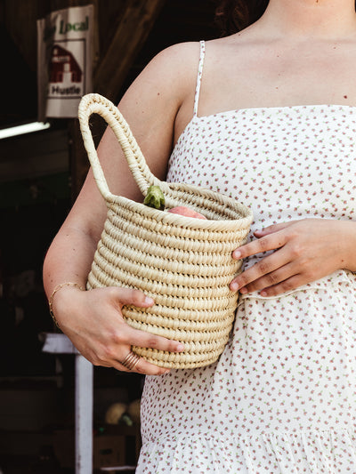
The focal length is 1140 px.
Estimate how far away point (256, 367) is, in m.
1.395
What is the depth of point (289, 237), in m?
1.374
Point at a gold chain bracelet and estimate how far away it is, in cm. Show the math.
Location: (53, 293)
Edge pixels: (50, 314), (69, 282)
Apparent size = √((69 − 50)² + (314 − 282)²) = 37 px
Actual size ≈ 4.7 cm
Depth = focal length × actual size / apparent size = 1140 × 4.7 / 37 = 144.8 cm
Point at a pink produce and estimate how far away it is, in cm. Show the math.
Location: (186, 212)
Edge pixels: (168, 209), (206, 217)
Apparent size = √((206 − 168)² + (217 − 209)²) = 39 px
Actual size ≈ 4.5 cm
Depth = focal length × actual size / apparent size = 1140 × 4.5 / 39 = 131.5 cm
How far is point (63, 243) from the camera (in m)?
1.517
